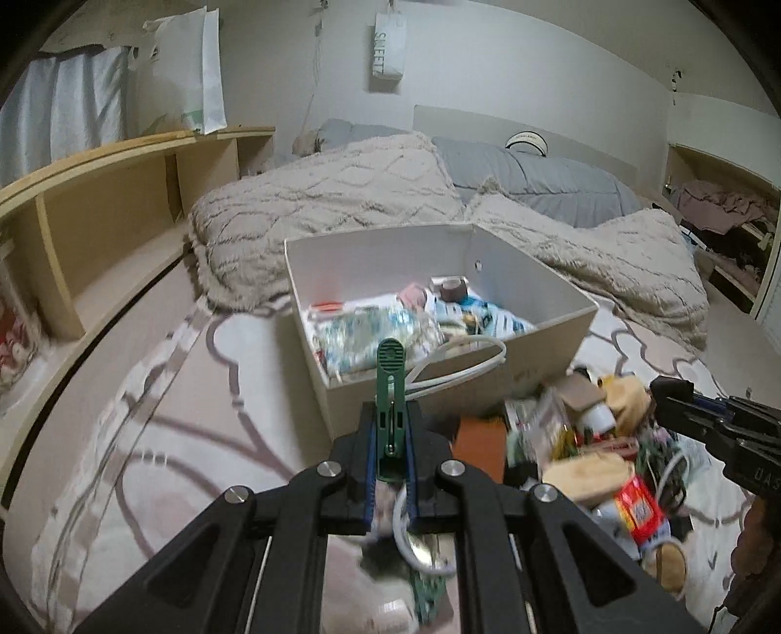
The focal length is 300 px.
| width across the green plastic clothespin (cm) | 1.1 |
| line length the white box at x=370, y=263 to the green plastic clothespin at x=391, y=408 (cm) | 34.6 |
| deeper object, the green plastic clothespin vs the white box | white box |
